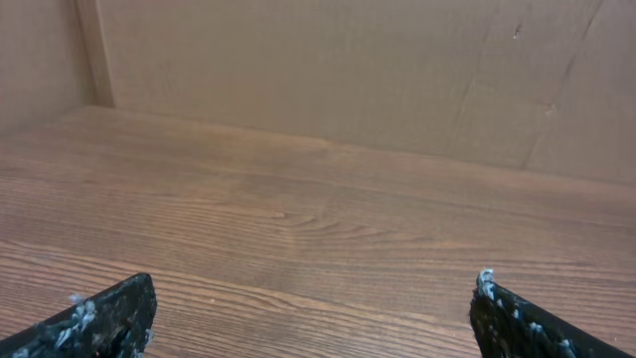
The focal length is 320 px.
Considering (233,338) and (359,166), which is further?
(359,166)

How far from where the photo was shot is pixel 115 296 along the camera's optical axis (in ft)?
0.253

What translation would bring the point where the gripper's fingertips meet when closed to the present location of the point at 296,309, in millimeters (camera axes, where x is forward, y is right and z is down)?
(192, -19, 82)

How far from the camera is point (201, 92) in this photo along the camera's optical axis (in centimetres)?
62.4

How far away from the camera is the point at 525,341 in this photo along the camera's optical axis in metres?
0.073

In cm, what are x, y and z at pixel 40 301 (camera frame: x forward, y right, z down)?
(27.0, -23.5, 10.3)

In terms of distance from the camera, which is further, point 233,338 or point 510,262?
point 510,262

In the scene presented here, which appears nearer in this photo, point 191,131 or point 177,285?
point 177,285

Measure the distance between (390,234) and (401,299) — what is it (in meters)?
0.098

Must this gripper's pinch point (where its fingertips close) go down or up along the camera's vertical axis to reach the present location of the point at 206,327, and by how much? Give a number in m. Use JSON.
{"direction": "down", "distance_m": 0.088}

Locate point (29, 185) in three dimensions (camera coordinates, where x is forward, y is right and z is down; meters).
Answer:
(0.407, -0.369, 0.008)

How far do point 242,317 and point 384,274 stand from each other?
14.7 cm

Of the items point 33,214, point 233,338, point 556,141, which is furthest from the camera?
point 556,141

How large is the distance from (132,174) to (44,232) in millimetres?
133

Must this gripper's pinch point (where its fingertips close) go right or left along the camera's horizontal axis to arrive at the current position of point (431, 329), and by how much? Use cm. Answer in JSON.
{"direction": "right", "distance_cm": 10.0}

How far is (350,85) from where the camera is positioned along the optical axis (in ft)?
1.895

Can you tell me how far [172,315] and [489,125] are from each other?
1.867 feet

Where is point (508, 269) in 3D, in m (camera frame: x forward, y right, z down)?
(0.358, 0.212, 0.101)

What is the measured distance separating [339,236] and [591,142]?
513 mm

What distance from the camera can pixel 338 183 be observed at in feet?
1.599

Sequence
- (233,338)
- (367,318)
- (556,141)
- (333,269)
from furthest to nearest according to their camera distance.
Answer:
(556,141) > (333,269) > (367,318) > (233,338)

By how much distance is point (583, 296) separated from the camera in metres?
0.335

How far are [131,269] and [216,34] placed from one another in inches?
16.99

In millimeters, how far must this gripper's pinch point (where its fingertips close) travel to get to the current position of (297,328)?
200

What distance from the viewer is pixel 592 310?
12.56 inches

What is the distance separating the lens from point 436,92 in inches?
22.17

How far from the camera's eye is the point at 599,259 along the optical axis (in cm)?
39.2
